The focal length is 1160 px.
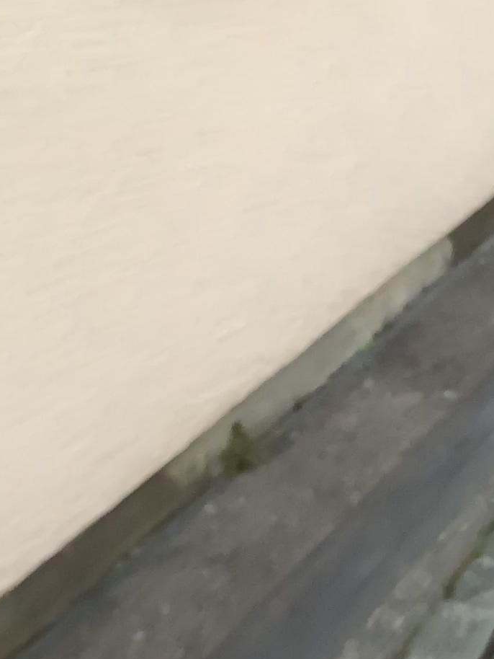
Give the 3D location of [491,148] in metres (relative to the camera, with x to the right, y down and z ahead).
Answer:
(0.76, -0.57, 3.60)

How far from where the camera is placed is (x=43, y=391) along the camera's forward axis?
2.07 meters

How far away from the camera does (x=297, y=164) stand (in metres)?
2.69

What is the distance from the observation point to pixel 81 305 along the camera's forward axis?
2.13 metres

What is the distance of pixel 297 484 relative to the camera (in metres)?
2.44

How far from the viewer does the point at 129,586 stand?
2199 millimetres

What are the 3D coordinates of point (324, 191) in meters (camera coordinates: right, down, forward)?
(0.19, -0.33, 2.80)

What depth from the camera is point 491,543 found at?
85.1 inches

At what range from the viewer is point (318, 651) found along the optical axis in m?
1.96

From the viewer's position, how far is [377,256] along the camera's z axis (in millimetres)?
3057

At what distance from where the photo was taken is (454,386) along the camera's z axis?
2.73 m

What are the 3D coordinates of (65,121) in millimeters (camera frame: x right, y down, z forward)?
(-313, -358, 2049)
